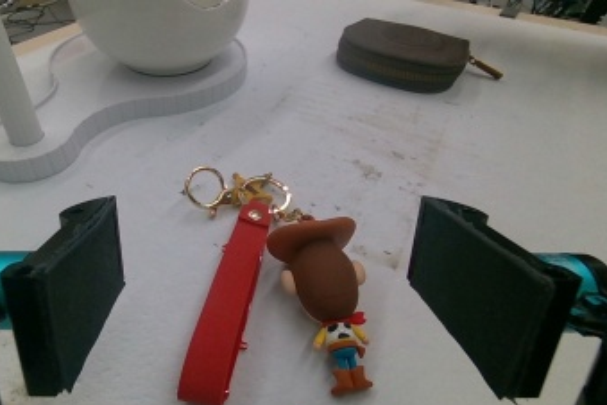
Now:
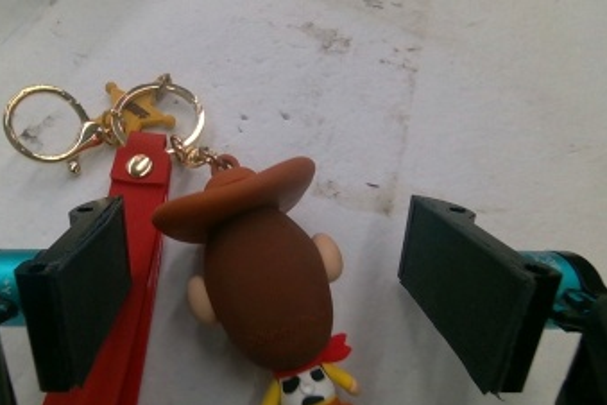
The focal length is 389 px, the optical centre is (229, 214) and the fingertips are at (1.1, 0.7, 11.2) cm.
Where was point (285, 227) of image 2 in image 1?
[337, 251]
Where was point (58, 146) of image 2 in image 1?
[206, 200]
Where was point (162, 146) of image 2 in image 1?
[267, 209]
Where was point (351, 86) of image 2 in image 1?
[380, 198]
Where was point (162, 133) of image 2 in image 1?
[265, 203]
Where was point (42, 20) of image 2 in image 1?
[194, 133]
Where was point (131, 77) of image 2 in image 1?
[247, 172]
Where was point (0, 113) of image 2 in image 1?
[170, 178]
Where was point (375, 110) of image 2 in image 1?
[393, 213]
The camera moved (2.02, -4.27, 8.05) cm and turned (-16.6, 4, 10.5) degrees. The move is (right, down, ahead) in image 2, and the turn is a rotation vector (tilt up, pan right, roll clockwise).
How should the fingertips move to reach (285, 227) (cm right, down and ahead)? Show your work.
In image 1: (337, 251)
Lens distortion: small
With the camera's turn undone = (337, 251) rotated by (16.6, -4, -10.5) degrees = (305, 120)
Disparity in y = 120 - 227 = -107 px
Pixels from centre = 120 - 214 = -94 px
Depth = (focal length * move down - pixels from centre * move ahead) / disparity = (389 * (-4.27) - (-94) * 8.05) / (-107) = (-1661.03 - (-756.7)) / (-107) = -904.33 / (-107) = 8.5 cm
Right of the camera = (x - centre x) * depth / focal length = (285 - 229) * 8.5 / 389 = 1.2 cm
Down from the camera = (y - centre y) * depth / focal length = (227 - 214) * 8.5 / 389 = 0.3 cm
Offset = (right, down, depth) - fingertips = (1.2, 0.3, 8.5) - (1.1, 0.7, 11.2) = (0.1, -0.4, -2.7) cm
Is that point where the fingertips would close? maybe
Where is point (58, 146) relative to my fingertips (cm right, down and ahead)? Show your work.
In image 1: (206, 200)
Lens distortion: small
With the camera's turn undone = (206, 200) rotated by (16.6, -4, -10.5) degrees = (164, 90)
Disparity in x = 164 - 58 = 106 px
Pixels from centre = 164 - 229 = -65 px
Depth = (focal length * move right - pixels from centre * move ahead) / disparity = (389 * 2.02 - (-65) * 8.05) / 106 = (785.78 - (-523.25)) / 106 = 1309.03 / 106 = 12.3 cm
Right of the camera = (x - centre x) * depth / focal length = (58 - 229) * 12.3 / 389 = -5.4 cm
Down from the camera = (y - centre y) * depth / focal length = (146 - 214) * 12.3 / 389 = -2.2 cm
Offset = (right, down, depth) - fingertips = (-5.4, -2.2, 12.3) - (1.1, 0.7, 11.2) = (-6.5, -2.9, 1.1) cm
Is that point where the fingertips would close? no
